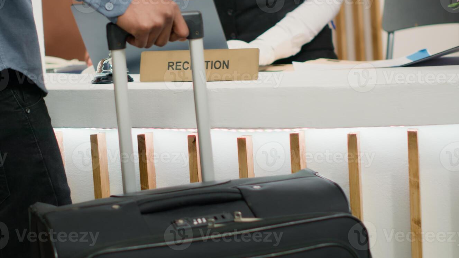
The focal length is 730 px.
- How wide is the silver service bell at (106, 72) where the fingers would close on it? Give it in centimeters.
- 7.3 centimeters
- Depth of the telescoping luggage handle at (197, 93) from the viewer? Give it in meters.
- 1.208 meters
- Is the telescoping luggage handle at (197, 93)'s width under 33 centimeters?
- Yes
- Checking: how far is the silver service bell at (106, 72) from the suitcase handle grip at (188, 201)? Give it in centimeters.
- 61.5 centimeters
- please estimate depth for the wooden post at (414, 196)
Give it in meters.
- 1.406 meters
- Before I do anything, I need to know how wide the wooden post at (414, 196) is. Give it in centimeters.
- 2.1 centimeters
